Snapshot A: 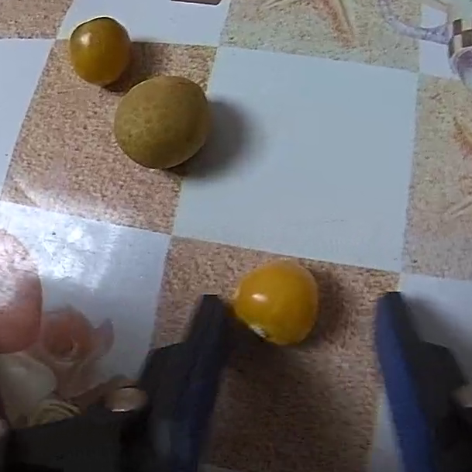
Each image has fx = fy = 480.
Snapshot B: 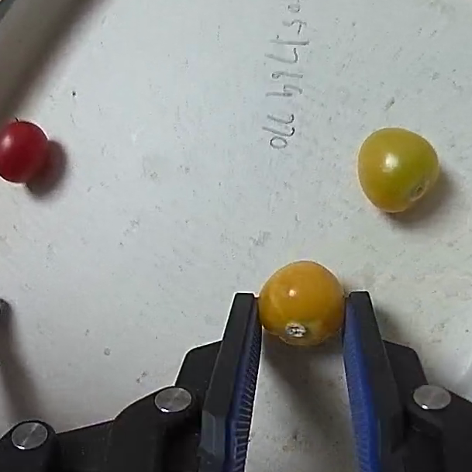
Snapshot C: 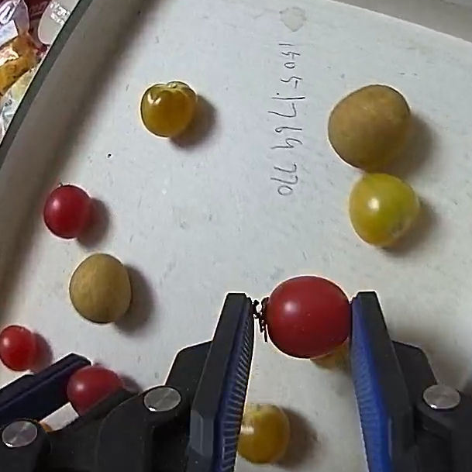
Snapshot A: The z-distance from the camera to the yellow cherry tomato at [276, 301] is 4.4in.
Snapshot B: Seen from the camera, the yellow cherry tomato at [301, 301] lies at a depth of 4.5in.
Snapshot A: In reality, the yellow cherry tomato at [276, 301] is 0.8in wide.
